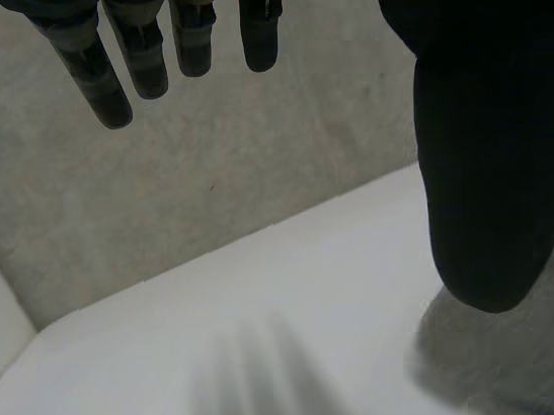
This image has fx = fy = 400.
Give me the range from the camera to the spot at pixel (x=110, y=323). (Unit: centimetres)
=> 52.6 cm
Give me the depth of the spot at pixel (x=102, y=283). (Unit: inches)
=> 24.9 in
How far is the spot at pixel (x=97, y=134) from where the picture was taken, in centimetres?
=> 60.2 cm
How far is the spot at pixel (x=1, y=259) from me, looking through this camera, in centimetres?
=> 59.6 cm
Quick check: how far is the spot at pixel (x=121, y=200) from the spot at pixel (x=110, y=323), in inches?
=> 7.6 in
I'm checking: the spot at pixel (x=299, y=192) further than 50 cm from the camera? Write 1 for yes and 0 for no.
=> 1
